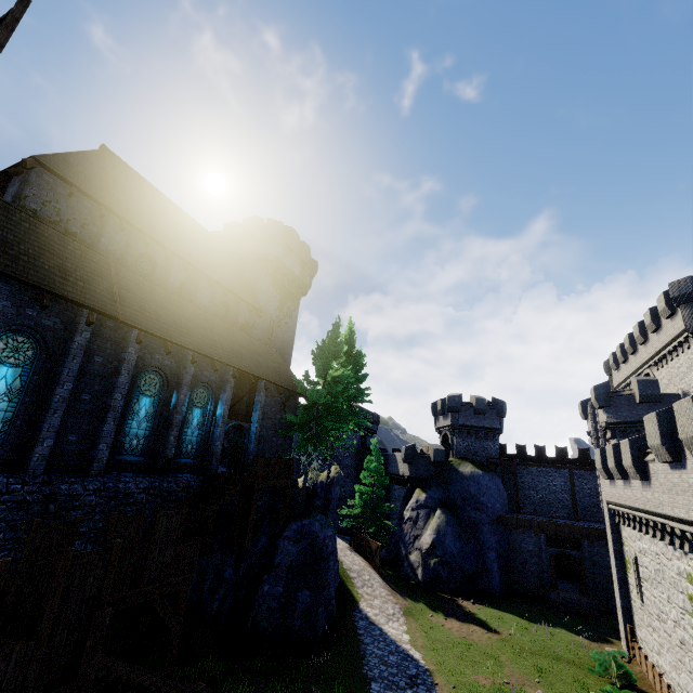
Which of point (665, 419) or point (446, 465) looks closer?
point (665, 419)

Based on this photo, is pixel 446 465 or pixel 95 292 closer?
pixel 95 292

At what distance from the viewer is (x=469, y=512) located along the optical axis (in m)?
32.1

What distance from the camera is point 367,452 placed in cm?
5112

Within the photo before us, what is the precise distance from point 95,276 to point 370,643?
75.3 feet

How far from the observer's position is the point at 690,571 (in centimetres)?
1349

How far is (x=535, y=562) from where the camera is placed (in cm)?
2938

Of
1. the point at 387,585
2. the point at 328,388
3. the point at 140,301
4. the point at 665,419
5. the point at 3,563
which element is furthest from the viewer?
the point at 387,585

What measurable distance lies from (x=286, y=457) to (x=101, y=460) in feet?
37.0

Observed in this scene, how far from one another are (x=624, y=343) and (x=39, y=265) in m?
47.0

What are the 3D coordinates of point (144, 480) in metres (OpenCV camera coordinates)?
(-8.56, 5.67, 14.69)

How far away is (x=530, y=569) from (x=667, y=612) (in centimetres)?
1530

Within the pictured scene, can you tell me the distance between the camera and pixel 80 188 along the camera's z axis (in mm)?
15648

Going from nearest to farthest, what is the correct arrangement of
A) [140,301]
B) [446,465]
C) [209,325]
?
[140,301]
[209,325]
[446,465]

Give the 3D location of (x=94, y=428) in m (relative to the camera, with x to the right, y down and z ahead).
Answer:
(-9.76, 3.17, 13.43)

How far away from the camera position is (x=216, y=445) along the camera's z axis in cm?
1847

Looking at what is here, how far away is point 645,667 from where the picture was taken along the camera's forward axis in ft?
59.1

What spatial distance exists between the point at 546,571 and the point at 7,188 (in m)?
42.9

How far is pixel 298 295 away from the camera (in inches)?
1309

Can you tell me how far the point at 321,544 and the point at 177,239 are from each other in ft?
65.0

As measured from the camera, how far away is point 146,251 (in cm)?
1903

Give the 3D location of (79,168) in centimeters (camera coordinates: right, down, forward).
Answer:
(-1278, -853, 1659)

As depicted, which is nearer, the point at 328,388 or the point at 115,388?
the point at 115,388
